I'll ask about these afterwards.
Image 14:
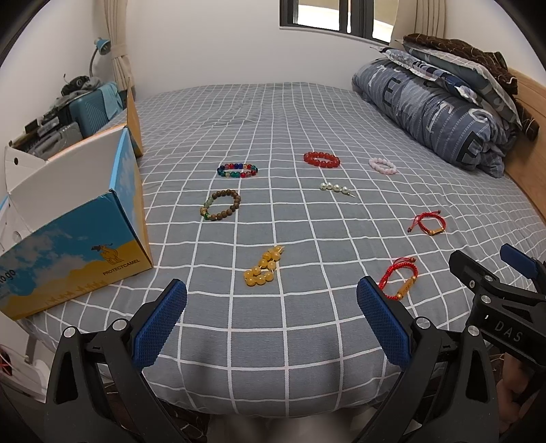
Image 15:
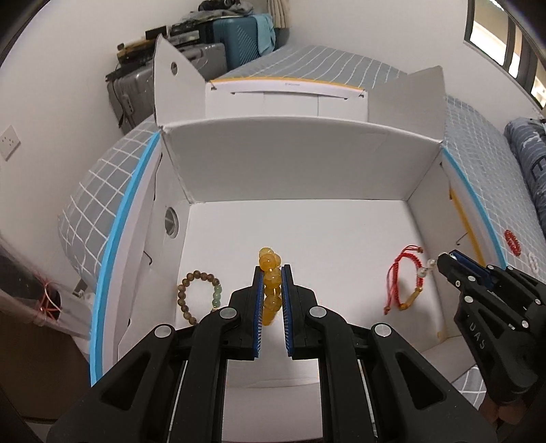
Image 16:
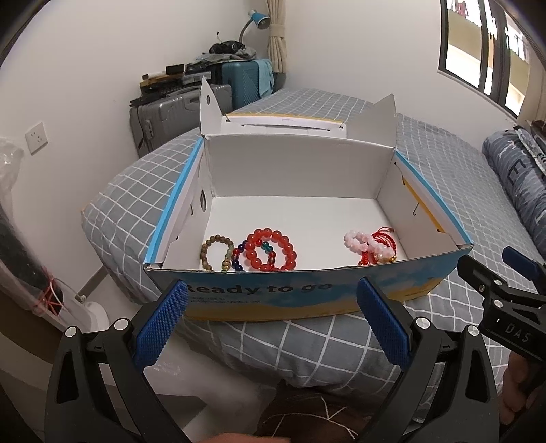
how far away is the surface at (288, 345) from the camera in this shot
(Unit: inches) That's 8.5 inches.
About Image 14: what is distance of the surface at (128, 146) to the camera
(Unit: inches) Close to 10.5 inches.
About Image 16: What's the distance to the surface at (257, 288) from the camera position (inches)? I'd estimate 6.1 inches.
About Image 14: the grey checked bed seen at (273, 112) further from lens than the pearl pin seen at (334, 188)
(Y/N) Y
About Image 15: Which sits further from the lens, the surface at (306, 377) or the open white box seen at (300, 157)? The open white box seen at (300, 157) is the more distant one.
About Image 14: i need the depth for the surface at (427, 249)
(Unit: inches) The depth is 9.6 inches.
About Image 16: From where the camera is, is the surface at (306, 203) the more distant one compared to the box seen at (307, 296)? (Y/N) Y
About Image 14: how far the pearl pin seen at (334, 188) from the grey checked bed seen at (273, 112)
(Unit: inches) About 22.6 inches, straight-line.
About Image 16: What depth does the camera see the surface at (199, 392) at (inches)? It's about 21.9 inches away.
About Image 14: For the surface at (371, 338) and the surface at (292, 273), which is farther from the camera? Looks like the surface at (292, 273).
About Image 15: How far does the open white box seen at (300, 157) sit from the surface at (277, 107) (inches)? 8.7 inches or so.
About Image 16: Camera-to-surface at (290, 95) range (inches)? 40.8 inches.
